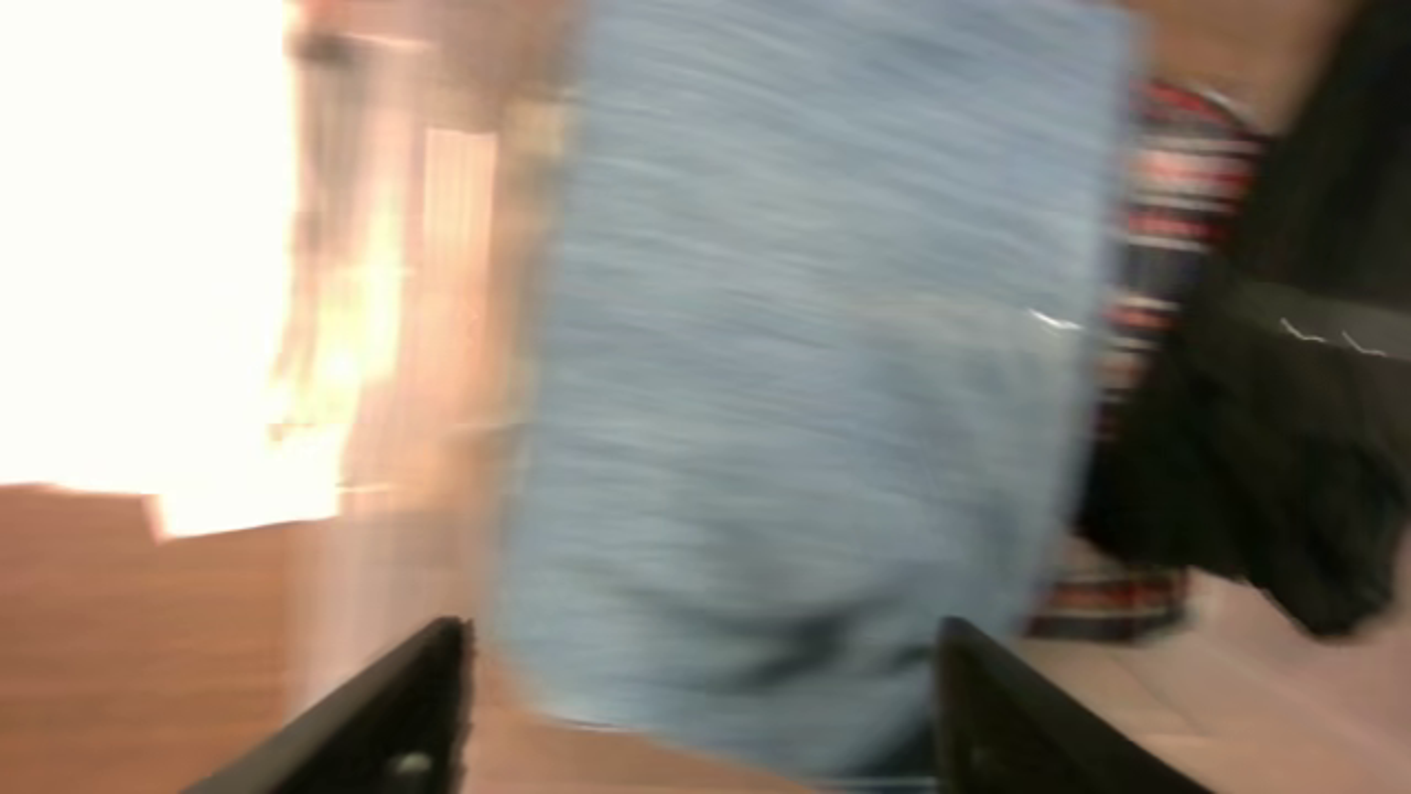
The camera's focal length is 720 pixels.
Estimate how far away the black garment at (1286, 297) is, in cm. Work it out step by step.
Physical size ≈ 17.0 cm
Endpoints: (1234, 576), (1332, 58)
Size in the image = sqrt((1332 - 1234)^2 + (576 - 58)^2) = 527 px
Distance from the camera = focal length * physical size / size in the image = 720 * 17.0 / 527 = 23.2 cm
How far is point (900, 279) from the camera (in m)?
0.189
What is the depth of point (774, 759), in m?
0.202
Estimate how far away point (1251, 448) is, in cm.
22.4
